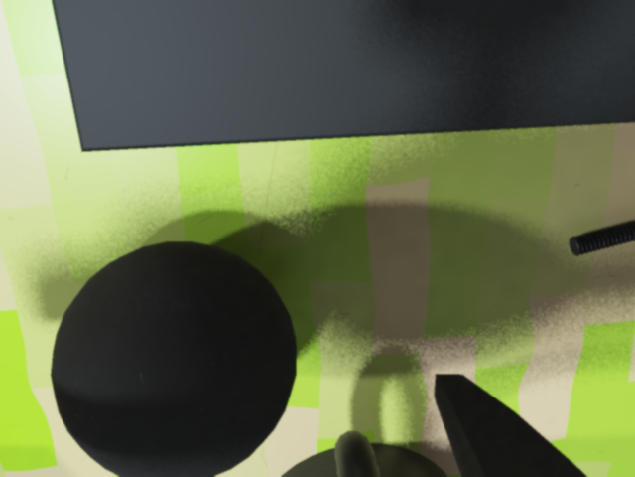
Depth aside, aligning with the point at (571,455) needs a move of 11.6 centimetres to the right and 6.1 centimetres down.
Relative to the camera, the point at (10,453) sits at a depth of 17.6 centimetres.
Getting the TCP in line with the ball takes 0.2 centimetres to the left and 1.6 centimetres up.
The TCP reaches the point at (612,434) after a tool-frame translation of 13.0 centimetres to the right, 5.2 centimetres down and 4.9 centimetres forward.
